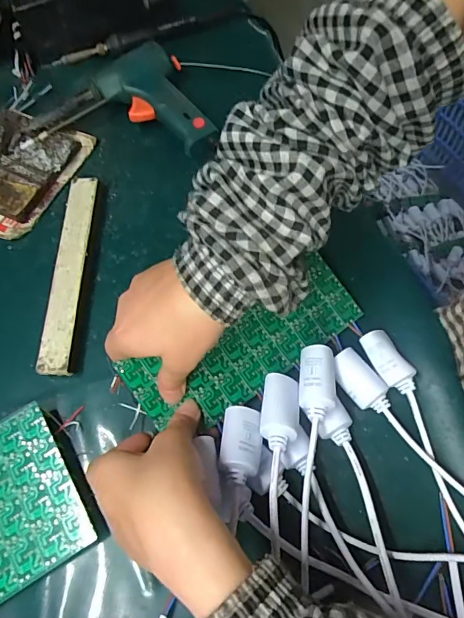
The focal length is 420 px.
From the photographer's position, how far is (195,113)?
1.447ft

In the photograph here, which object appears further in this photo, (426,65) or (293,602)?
(426,65)

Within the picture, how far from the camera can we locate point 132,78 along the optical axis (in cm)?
45.4

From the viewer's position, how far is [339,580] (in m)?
0.273

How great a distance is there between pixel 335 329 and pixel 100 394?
0.669 ft

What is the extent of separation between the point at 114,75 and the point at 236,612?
19.08 inches

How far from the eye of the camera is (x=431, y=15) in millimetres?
217

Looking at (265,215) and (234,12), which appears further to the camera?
(234,12)

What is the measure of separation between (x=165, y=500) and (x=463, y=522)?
0.214 metres

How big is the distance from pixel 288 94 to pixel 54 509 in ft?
1.027

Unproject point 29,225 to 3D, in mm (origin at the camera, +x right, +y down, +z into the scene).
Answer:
(-202, -83, 423)

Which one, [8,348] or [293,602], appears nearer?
[293,602]

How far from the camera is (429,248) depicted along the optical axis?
1040 millimetres

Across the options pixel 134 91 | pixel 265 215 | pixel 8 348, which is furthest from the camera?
pixel 134 91

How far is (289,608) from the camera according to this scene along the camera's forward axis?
19.2cm

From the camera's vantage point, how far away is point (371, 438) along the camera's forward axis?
324 mm

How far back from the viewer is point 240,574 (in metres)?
0.197

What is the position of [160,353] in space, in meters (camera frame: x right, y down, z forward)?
(-0.046, 0.029, 0.274)

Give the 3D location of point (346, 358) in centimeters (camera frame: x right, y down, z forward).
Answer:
(8.8, 3.9, 32.7)

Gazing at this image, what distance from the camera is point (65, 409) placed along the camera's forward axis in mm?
349

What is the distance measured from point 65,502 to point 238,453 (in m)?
0.134

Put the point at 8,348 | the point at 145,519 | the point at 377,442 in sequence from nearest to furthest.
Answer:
the point at 145,519, the point at 377,442, the point at 8,348

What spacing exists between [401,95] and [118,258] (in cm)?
27.6
